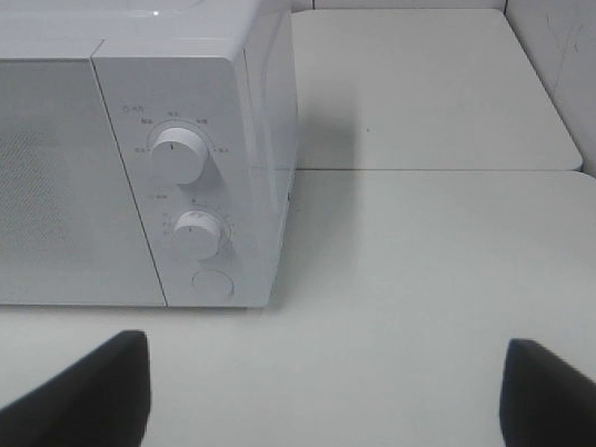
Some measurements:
How much jaw opening does the round button seen at (179, 151) require?
~3.5 cm
How far does the microwave lie from the point of view of this shot?
~37.3 cm
Please estimate how far the round button seen at (179, 151) lies from the microwave seen at (137, 101).
~4.2 cm
